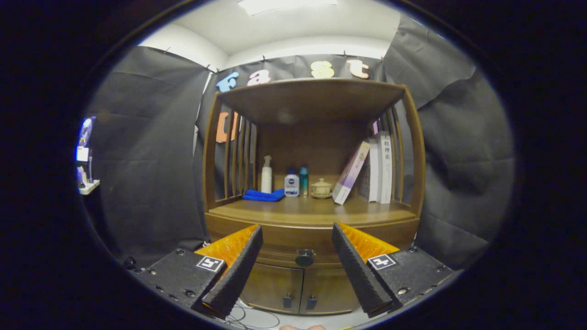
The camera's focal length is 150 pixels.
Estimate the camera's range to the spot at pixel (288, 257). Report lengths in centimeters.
28.5 cm
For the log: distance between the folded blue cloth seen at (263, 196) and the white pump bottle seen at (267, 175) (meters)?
0.125 m
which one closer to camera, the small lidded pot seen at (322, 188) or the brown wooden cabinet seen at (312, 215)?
The brown wooden cabinet
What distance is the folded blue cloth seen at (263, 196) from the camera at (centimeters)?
51.4 cm
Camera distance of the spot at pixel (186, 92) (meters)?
0.839 m
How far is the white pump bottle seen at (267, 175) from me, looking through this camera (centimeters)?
60.8 cm
